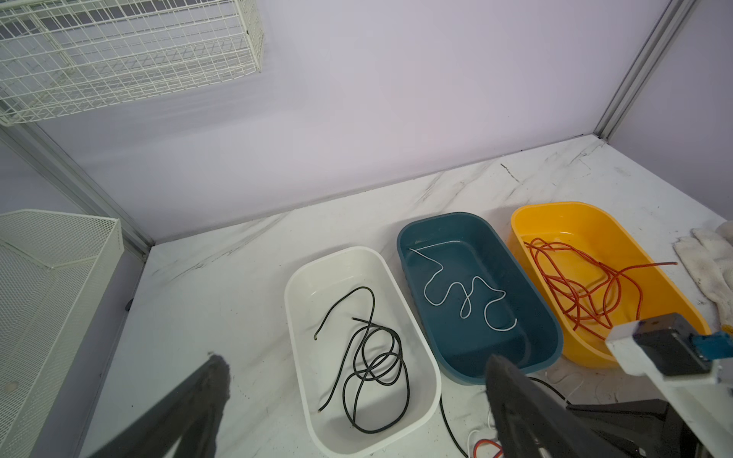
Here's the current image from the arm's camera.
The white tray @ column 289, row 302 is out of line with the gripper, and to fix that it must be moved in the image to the right.
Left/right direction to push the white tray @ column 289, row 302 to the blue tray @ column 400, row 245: right.
